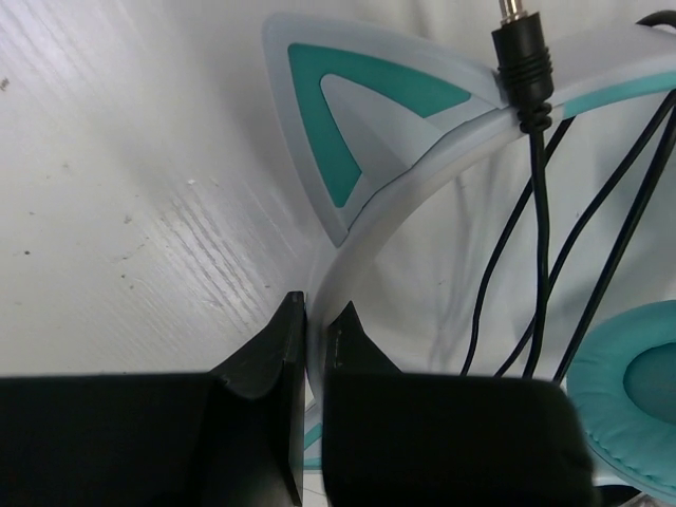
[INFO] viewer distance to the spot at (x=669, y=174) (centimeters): 17.4
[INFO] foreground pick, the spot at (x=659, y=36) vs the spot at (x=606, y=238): spot at (x=659, y=36)
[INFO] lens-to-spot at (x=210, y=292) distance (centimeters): 17.1
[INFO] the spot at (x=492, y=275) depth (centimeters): 19.2
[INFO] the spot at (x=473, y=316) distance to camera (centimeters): 20.6
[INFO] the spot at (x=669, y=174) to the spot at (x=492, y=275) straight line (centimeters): 8.3
